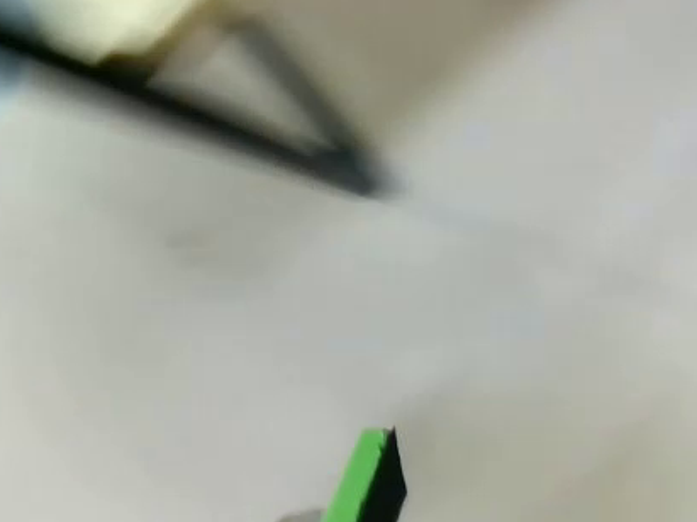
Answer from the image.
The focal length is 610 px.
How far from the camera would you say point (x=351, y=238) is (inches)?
8.1
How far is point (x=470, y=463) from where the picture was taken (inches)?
7.8
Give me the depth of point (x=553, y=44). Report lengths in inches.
8.1
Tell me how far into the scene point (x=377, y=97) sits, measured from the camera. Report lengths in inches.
8.2
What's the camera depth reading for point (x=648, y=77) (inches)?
8.0
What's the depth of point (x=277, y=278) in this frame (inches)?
8.2
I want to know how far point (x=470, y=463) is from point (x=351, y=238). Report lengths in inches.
3.4
